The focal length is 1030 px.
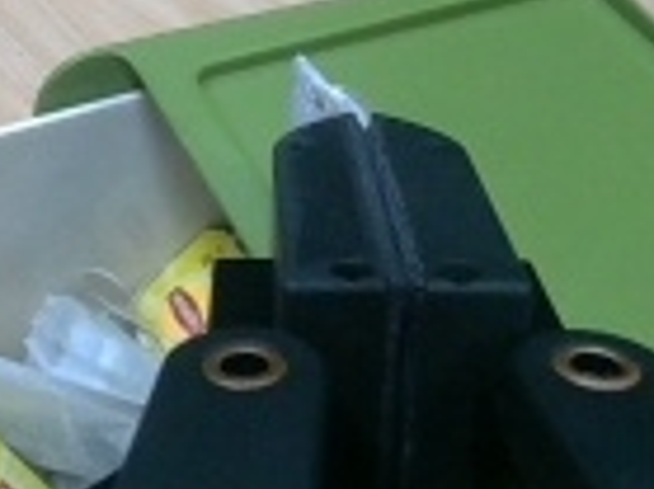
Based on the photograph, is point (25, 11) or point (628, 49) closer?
point (628, 49)

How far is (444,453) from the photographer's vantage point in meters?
0.085

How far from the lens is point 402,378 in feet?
0.273

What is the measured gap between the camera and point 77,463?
235 millimetres

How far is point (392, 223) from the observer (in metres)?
0.092

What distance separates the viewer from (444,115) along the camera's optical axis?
0.210 metres

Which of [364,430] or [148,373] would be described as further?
[148,373]

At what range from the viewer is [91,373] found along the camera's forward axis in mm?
222

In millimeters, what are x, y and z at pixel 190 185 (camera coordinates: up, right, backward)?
(14, -32, -238)

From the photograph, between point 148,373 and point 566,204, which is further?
point 148,373

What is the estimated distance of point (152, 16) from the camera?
0.406 meters

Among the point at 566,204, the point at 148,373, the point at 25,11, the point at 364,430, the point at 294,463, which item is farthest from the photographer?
the point at 25,11

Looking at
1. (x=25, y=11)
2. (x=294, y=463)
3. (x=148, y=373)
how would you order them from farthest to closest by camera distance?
(x=25, y=11), (x=148, y=373), (x=294, y=463)

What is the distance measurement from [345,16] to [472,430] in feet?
0.481

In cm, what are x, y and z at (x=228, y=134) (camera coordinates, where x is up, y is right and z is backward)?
(2.1, -1.9, -18.9)

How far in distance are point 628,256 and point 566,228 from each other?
0.012 meters

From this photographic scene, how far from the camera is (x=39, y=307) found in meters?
0.237

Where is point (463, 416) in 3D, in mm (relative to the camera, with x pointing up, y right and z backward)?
(-14, 11, -84)

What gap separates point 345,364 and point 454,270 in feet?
0.038

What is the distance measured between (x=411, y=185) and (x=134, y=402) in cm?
14.0

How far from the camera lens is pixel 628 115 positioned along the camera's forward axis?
22.1 centimetres
